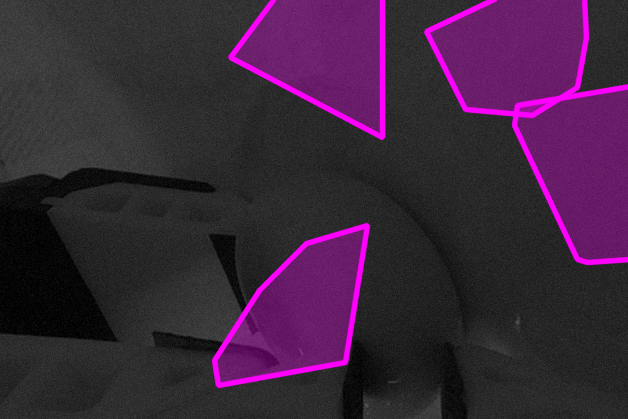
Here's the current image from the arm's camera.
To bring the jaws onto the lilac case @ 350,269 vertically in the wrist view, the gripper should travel 0.6 in up.
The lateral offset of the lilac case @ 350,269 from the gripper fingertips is 0.3 in to the left.
